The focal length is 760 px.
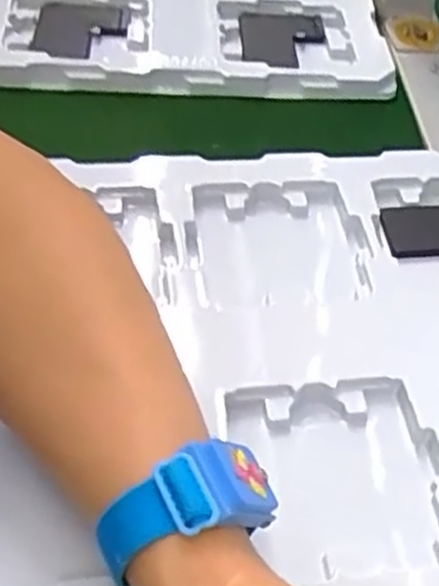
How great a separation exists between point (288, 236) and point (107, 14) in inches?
9.76

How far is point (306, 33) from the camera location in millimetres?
579

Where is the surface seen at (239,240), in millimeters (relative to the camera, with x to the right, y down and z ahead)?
(11, -27, 421)

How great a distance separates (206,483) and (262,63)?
36.5cm

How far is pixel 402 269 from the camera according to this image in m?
0.396

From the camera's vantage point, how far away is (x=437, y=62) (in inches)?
22.35

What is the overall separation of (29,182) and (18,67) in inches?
8.53

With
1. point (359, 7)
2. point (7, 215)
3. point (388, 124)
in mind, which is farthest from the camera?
point (359, 7)

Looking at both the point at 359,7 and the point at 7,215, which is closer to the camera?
the point at 7,215

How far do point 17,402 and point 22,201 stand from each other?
0.079m

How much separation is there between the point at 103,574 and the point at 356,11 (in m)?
0.471

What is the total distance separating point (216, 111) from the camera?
0.525 metres

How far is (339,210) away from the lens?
1.399 feet

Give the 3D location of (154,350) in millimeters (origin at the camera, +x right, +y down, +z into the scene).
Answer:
(-23, 21, 277)

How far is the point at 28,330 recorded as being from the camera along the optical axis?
0.908 ft

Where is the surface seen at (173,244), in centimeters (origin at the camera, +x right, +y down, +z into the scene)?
(-2.3, -2.4, 40.4)

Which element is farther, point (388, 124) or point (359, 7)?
point (359, 7)

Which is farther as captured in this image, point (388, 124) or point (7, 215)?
point (388, 124)

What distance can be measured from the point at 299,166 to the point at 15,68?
0.628 ft

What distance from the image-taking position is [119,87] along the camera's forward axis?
51.5 cm

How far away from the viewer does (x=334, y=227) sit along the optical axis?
1.381 feet

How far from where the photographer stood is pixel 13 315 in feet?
0.920

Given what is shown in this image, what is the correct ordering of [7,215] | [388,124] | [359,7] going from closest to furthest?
[7,215]
[388,124]
[359,7]
